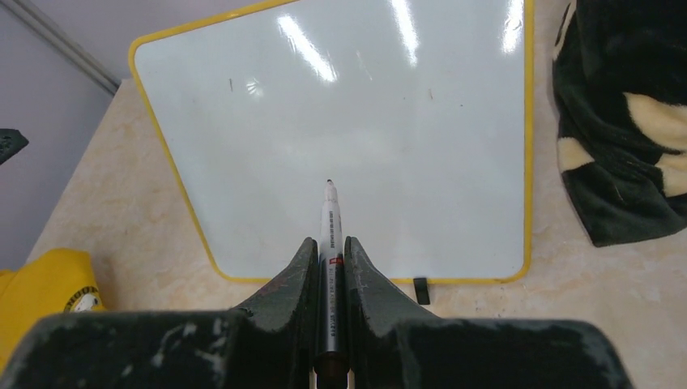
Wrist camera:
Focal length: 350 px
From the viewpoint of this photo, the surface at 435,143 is 11.5 inches away.
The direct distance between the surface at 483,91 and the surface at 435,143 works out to 2.1 inches.
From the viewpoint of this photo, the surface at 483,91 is 10.4 inches away.
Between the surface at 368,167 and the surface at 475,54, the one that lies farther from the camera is the surface at 368,167.
